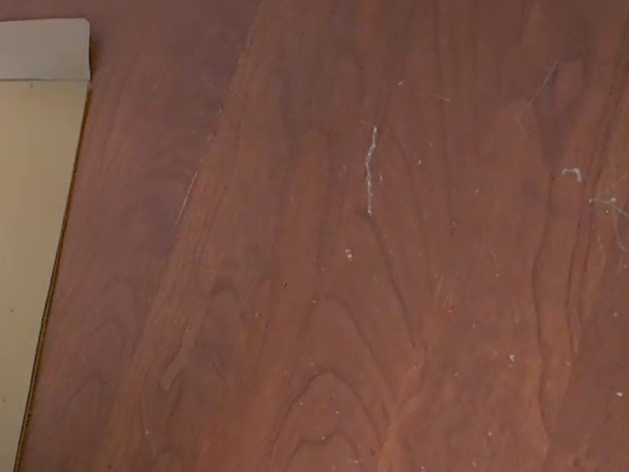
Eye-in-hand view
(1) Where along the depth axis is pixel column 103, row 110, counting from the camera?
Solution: approx. 17.9 in
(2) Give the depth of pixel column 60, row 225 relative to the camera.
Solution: approx. 17.1 in
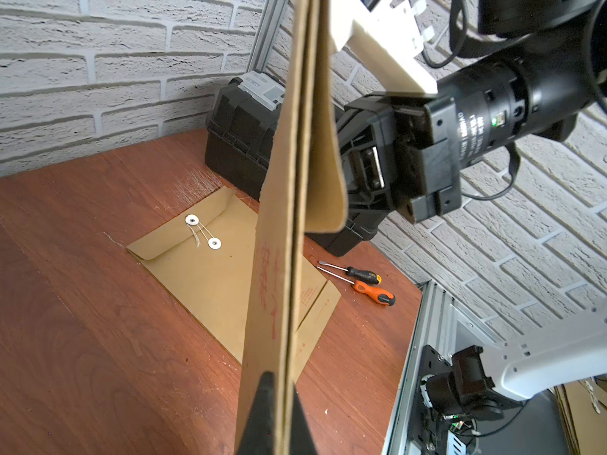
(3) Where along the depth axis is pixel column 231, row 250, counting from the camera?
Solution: approx. 18.8 in
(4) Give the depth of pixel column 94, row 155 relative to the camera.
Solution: approx. 18.0 in
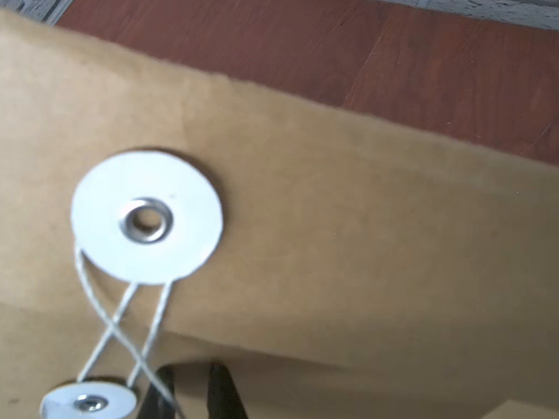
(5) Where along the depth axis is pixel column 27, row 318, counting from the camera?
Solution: approx. 2.9 in
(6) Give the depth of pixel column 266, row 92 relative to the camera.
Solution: approx. 2.2 in
